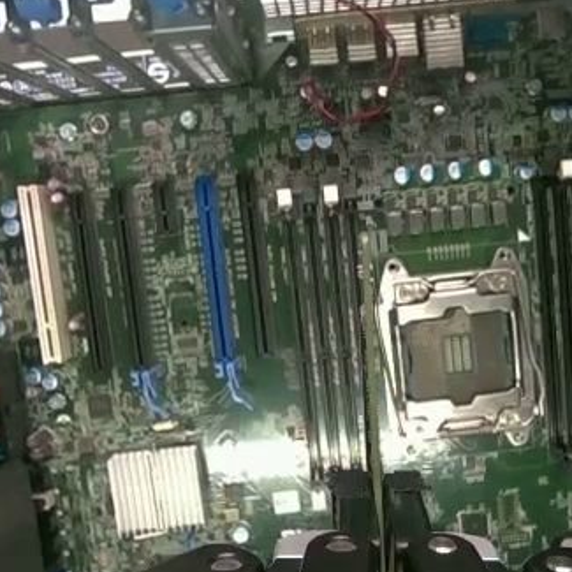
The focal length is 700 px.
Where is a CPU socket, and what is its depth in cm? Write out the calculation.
Location: (454, 328)
Edges: (450, 273), (466, 434)
Size in the image = sqrt((466 - 450)**2 + (434 - 273)**2) = 162 px
True size ~ 8.2 cm
Depth = focal length * true size / size in the image = 700 * 8.2 / 162 = 35.4 cm
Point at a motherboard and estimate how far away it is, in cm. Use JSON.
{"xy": [252, 296], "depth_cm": 33.5}
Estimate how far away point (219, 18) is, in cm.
23.3
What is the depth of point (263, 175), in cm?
34.0
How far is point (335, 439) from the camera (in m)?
0.351
